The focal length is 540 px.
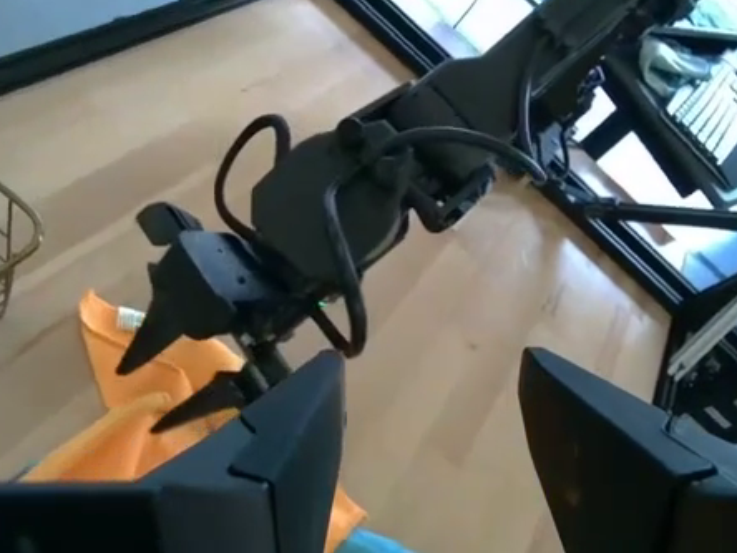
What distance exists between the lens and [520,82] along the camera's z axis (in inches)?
12.53

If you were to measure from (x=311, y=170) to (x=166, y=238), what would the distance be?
0.130 meters

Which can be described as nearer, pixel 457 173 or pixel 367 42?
pixel 457 173

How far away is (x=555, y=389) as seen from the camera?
0.283 feet

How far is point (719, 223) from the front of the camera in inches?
26.11

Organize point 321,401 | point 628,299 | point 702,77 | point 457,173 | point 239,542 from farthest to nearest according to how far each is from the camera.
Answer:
point 702,77
point 628,299
point 457,173
point 321,401
point 239,542

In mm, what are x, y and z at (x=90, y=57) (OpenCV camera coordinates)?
(-266, -209, 518)

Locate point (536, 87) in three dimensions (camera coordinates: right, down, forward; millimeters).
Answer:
(103, -115, 326)

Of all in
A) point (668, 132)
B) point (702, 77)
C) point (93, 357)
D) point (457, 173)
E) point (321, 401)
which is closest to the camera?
point (321, 401)

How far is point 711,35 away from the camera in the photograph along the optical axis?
1.081 meters

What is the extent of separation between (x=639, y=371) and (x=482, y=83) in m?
0.521

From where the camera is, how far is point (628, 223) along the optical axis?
0.793 meters

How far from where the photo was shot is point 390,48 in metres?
0.768

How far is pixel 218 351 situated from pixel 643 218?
1.909 feet

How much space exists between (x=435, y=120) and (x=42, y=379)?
1.052 feet

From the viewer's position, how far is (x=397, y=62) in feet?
2.490

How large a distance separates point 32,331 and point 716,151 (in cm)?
102.3

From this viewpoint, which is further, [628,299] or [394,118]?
[628,299]

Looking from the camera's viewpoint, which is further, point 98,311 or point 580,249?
point 580,249

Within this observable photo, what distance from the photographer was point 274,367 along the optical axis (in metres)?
0.326

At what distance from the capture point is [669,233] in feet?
2.784

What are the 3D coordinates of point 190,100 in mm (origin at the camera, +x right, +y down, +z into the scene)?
(-183, -181, 556)

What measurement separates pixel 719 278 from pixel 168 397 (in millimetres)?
724
